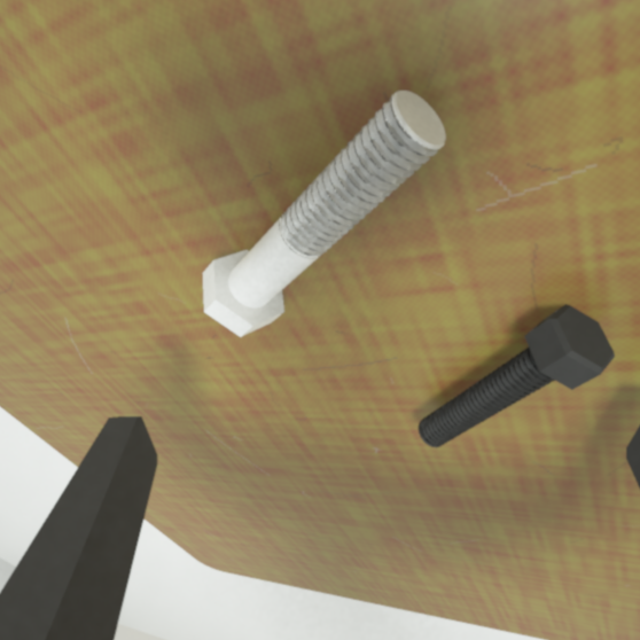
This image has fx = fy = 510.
Q1. How far off is the bolt near (322, 213) from whoever took this picture in meters?
A1. 0.080 m

Q2. Pixel (174, 432): less than 0.4 m from camera?
A2. Yes

Q3. Pixel (412, 207) is less than 0.21 m from camera, true?
A3. Yes

Q4. Quick one: depth of pixel (12, 85) in meters?
A4. 0.097 m

